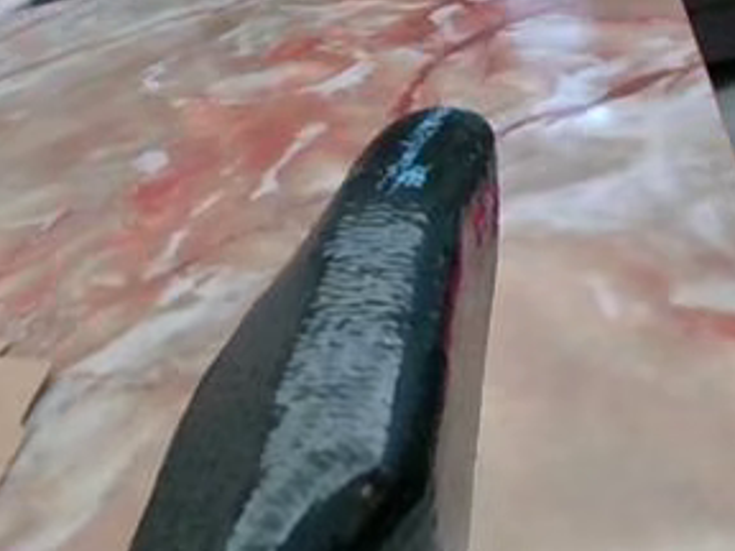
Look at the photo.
Now determine: the spot at (713, 389) or the spot at (29, 501), which is farther from the camera? The spot at (29, 501) is farther.
Now determine: the spot at (70, 483) or the spot at (248, 116), which is farther from the camera? The spot at (248, 116) is farther.
Now determine: the spot at (116, 116) or the spot at (118, 437), which is farther from the camera? The spot at (116, 116) is farther.
Let me know whether the spot at (85, 514) is farther from the camera than 0.7 meters. Return a boolean. false
